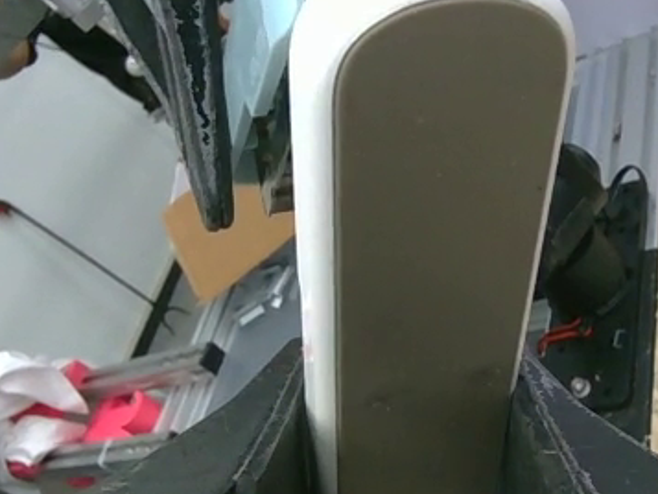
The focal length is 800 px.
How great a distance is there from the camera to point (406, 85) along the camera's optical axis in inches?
3.07

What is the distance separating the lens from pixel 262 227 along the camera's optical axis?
0.90 meters

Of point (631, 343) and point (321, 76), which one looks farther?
point (631, 343)

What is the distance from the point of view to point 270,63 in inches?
3.88

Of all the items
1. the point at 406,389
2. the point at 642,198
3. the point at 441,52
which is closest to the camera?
the point at 441,52

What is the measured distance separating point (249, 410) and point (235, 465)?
0.02m

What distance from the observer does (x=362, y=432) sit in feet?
0.35

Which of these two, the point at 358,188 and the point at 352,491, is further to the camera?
the point at 352,491

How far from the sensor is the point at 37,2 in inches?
48.44

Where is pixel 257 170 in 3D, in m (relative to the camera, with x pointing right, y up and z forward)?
(-0.013, 0.014, 0.154)

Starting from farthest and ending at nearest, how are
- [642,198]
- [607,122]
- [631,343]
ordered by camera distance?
1. [607,122]
2. [642,198]
3. [631,343]

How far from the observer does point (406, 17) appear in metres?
0.07

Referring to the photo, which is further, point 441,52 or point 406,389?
point 406,389

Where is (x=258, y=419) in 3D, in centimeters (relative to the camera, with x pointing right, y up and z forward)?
(-0.8, -2.2, 10.1)

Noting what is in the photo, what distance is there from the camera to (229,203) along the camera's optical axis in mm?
154

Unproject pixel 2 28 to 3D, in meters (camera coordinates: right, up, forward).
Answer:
(-0.471, 0.318, 1.221)

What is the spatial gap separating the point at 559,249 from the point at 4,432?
0.79m

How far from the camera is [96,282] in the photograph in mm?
2852

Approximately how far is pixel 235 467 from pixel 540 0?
5.7 centimetres

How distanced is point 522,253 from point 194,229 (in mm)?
868

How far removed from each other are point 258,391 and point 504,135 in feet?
0.17

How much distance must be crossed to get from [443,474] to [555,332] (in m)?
0.50

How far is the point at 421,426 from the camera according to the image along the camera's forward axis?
0.11m
